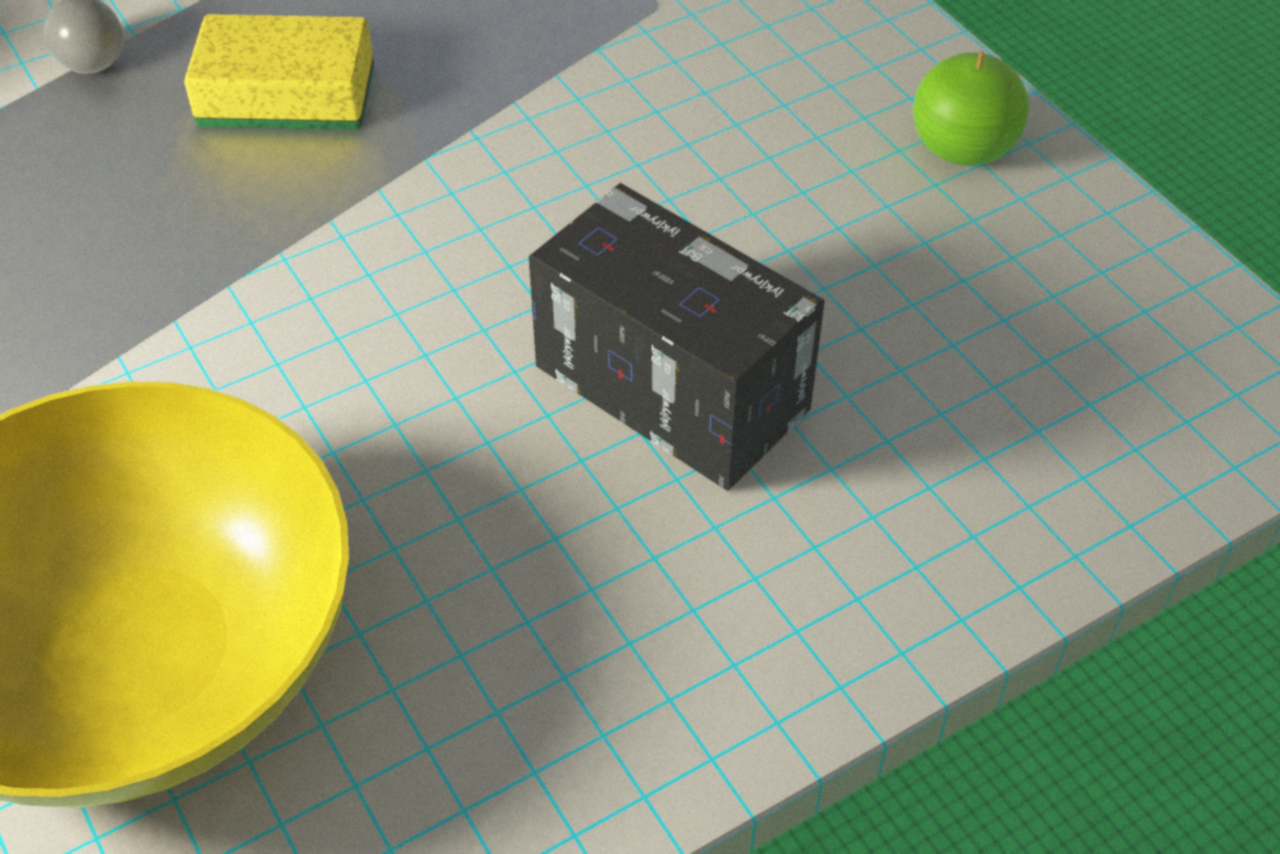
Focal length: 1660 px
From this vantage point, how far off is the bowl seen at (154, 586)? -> I'd say 0.726 meters.
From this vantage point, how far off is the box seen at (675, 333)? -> I'd say 0.723 meters.
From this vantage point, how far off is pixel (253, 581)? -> I'd say 0.724 meters.
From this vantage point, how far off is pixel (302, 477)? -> I'd say 0.711 meters.
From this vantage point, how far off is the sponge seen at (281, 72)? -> I'd say 0.903 meters.
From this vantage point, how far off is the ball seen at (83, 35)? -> I'd say 0.922 meters.
